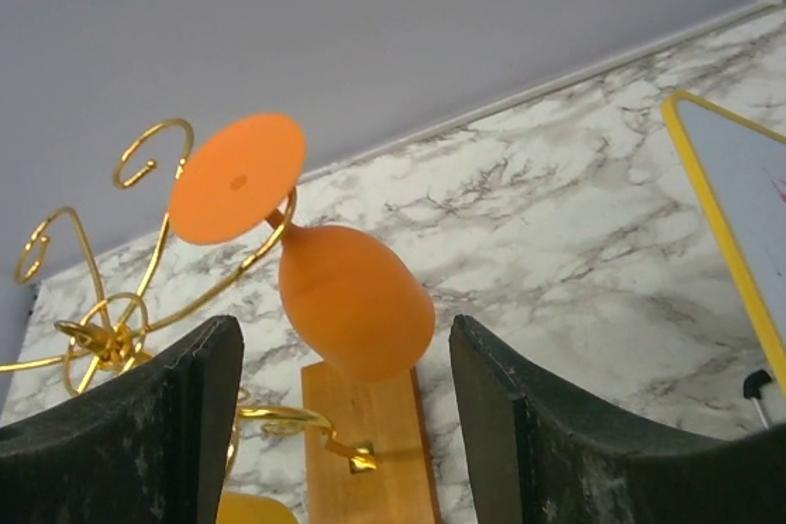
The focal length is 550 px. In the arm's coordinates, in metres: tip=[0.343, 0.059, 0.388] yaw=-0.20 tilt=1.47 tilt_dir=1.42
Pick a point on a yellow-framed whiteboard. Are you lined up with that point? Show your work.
Yellow-framed whiteboard: at (750, 172)
Where the gripper would land, going straight down: (574, 518)
Gap right in the picture ≈ 0.149 m
Gap up in the picture ≈ 0.124 m
Picture right, in the arm's axes = (cos(yaw), sin(yaw)) = (cos(-0.20), sin(-0.20)) = (0.980, -0.199)
Picture up, in the arm's axes = (-sin(yaw), cos(yaw)) = (0.199, 0.980)
Move = gap right · picture right + gap up · picture up = 0.149 · (0.980, -0.199) + 0.124 · (0.199, 0.980) = (0.171, 0.092) m
Target = tip + move = (0.343, 0.059) + (0.171, 0.092) = (0.514, 0.151) m
Distance to move = √(0.171² + 0.092²) = 0.194 m
Lined up (within 0.02 m)? 0.194 ≥ 0.02, so no
